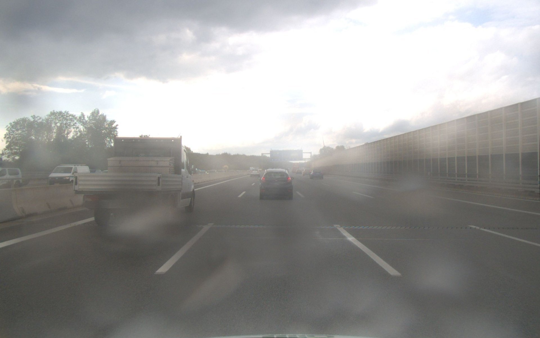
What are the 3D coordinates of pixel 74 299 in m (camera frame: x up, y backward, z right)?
(-1.48, -5.30, -2.33)

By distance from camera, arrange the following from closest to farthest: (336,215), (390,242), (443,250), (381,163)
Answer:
(443,250) < (390,242) < (336,215) < (381,163)

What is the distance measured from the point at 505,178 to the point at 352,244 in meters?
23.3

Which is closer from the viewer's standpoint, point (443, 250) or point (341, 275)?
point (341, 275)

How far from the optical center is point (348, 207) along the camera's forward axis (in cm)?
1781

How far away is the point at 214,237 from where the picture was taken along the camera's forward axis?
1015 cm

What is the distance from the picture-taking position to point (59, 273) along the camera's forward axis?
6653 millimetres

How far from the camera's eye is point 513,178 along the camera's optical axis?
27670 millimetres

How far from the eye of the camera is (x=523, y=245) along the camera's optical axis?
29.9 ft

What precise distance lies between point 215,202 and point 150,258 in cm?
1249

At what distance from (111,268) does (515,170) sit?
2917cm

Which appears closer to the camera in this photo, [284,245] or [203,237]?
[284,245]

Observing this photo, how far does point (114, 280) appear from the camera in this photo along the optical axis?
627cm

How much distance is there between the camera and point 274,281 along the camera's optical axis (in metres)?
6.21

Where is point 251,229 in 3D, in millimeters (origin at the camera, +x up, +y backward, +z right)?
(-1506, -11426, -588)

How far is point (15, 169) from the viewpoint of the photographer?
3653 cm

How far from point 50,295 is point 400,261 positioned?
17.1 feet

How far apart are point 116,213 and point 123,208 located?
257 mm

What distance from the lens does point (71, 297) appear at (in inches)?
213

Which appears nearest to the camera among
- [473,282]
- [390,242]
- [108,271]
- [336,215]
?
[473,282]

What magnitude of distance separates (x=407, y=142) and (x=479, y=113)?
18.3 meters

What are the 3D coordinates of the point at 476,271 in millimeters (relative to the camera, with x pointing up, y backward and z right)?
(-1503, -6815, 3032)

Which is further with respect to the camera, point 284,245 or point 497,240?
point 497,240
